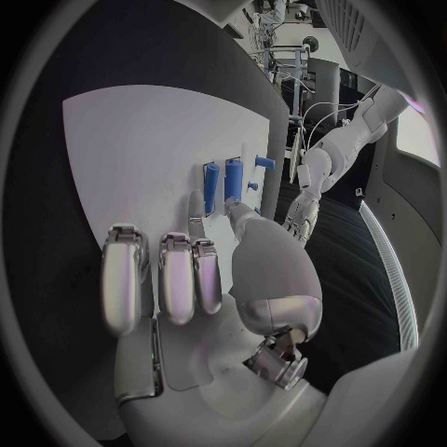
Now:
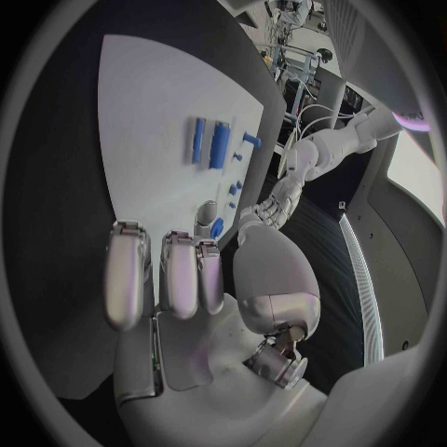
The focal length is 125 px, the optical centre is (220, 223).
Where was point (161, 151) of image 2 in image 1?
[168, 215]
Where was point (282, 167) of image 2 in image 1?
[293, 171]
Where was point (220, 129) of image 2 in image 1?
[232, 168]
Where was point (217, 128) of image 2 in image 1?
[228, 167]
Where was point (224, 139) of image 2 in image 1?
[238, 178]
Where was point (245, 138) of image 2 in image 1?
[257, 163]
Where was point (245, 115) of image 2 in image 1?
[253, 138]
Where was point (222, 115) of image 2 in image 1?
[229, 148]
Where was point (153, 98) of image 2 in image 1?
[145, 158]
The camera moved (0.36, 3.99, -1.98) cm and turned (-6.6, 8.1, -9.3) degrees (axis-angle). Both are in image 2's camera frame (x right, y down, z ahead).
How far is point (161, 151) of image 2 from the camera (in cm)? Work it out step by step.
Match in image 1: (168, 215)
Lens distortion: too large to triangulate
Depth ≈ 13.4 cm
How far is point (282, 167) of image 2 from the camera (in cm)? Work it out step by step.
Match in image 1: (293, 171)
Lens distortion: too large to triangulate
Depth ≈ 149.0 cm
